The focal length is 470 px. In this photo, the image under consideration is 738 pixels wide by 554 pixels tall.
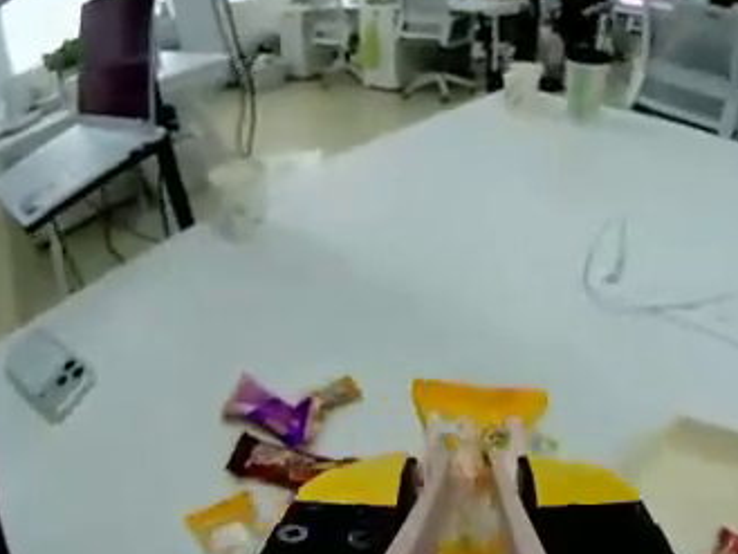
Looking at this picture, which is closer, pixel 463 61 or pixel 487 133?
pixel 487 133

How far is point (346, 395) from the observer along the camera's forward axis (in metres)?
0.364

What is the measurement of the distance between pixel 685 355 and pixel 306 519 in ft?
1.252

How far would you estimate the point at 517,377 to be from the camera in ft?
1.176

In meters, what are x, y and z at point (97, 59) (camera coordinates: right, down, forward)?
(-0.509, -0.362, 0.687)

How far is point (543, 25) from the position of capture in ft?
11.846

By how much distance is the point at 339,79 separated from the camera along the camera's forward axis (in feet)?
14.110

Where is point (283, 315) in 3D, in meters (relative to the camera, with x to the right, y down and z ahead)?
(-0.084, 0.037, 0.458)

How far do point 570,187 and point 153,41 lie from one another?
2.070 ft

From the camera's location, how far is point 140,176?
2550 mm

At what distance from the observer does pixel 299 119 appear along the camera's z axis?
3.417 m

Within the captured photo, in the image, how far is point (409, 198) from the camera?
620 mm

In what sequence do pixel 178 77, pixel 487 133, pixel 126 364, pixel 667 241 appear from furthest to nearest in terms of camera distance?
pixel 178 77 → pixel 487 133 → pixel 667 241 → pixel 126 364

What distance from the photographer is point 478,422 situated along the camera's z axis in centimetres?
13.6

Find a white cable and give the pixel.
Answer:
(611, 279)

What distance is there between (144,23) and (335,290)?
1.595ft

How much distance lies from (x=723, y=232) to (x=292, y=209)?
565 millimetres

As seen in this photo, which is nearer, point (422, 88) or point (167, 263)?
point (167, 263)
